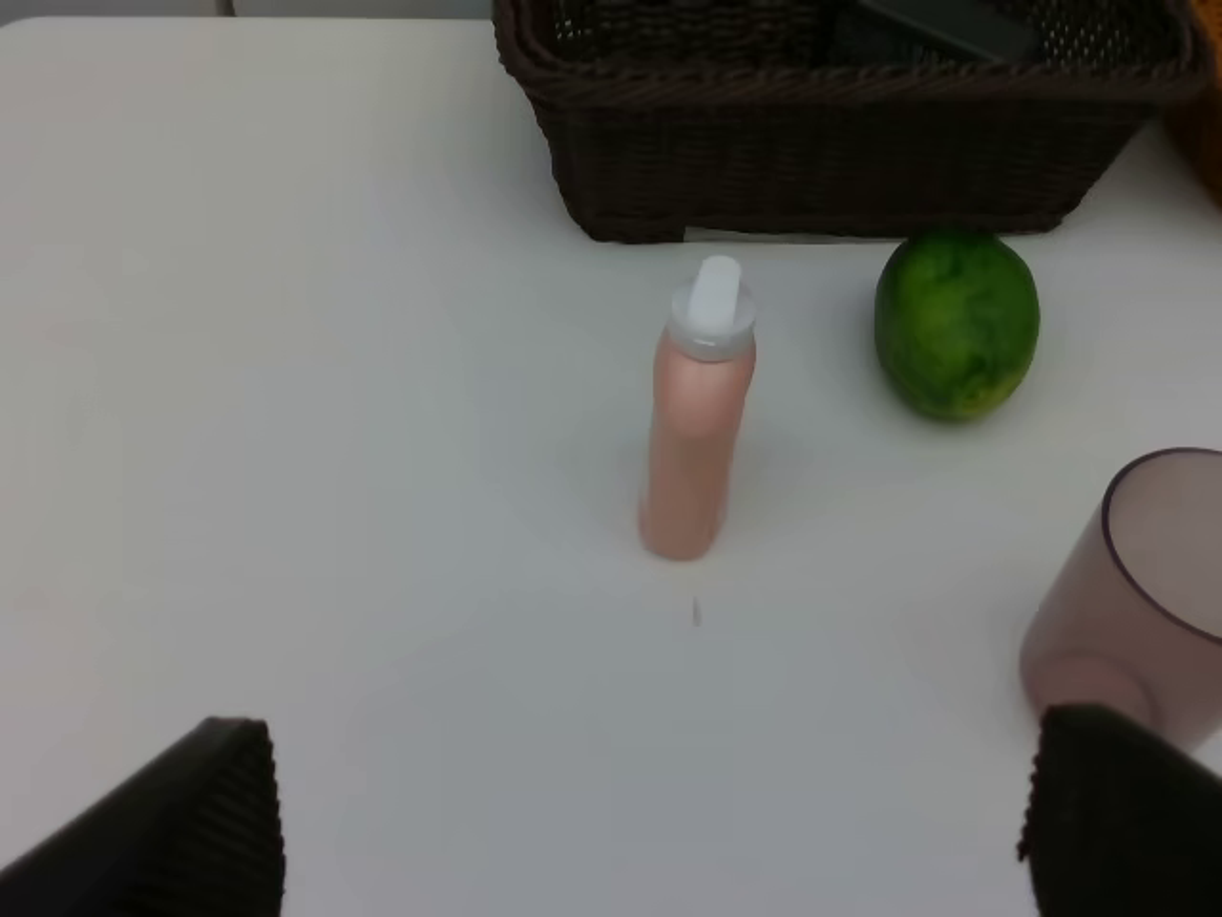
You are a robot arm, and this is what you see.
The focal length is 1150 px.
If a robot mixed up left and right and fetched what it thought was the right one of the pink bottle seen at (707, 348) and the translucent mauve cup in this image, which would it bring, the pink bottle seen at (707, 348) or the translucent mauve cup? the pink bottle
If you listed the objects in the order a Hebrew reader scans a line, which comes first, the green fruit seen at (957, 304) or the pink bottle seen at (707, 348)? the green fruit
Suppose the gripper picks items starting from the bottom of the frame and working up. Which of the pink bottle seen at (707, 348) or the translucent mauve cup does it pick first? the translucent mauve cup
